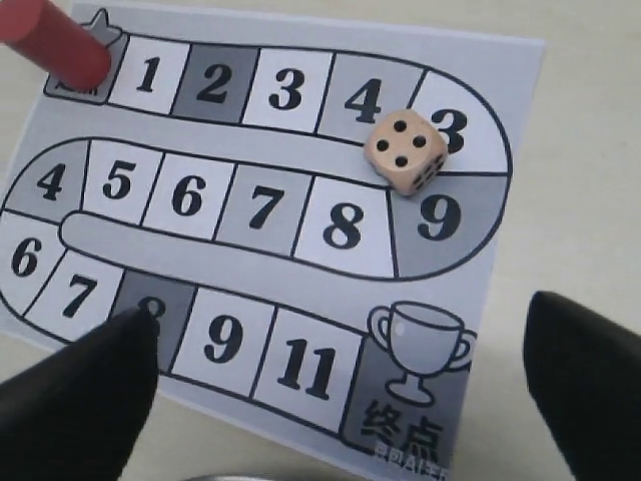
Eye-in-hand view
the beige die how wide
Answer:
Roughly 3.6cm
distance camera the beige die
Answer:
Roughly 21.6cm
